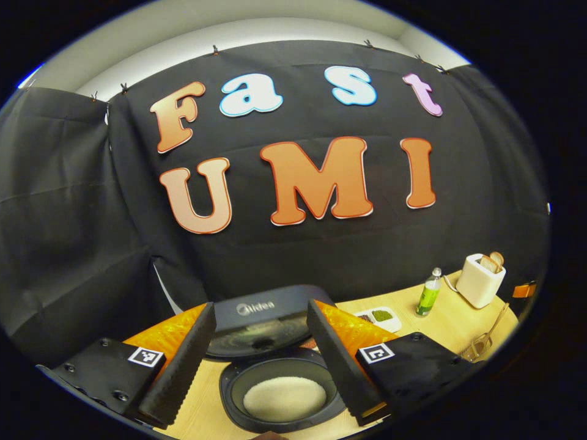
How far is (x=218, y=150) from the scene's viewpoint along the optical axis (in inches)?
24.03

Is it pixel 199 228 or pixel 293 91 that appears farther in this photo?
pixel 199 228

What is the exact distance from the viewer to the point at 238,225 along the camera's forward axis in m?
0.67

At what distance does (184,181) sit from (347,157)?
591 mm

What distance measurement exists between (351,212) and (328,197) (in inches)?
3.79

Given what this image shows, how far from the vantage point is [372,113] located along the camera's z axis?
56.0 cm

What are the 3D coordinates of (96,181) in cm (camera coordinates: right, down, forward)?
(-77.2, -19.1, 46.7)

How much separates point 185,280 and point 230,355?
69.6 centimetres

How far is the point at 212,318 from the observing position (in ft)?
0.41

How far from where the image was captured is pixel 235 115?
0.58 metres

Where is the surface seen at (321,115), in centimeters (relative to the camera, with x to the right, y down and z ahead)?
(11.1, -39.4, 56.8)

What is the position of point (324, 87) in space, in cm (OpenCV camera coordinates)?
(14.5, -53.6, 54.7)

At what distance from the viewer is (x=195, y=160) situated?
0.62 meters

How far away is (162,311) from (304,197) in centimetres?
93.1

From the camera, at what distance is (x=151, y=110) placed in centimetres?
57.3

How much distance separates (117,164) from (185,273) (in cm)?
69.3

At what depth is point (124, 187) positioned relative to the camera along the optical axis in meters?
0.63

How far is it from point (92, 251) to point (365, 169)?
1001 mm

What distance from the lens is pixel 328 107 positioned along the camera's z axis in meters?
0.56
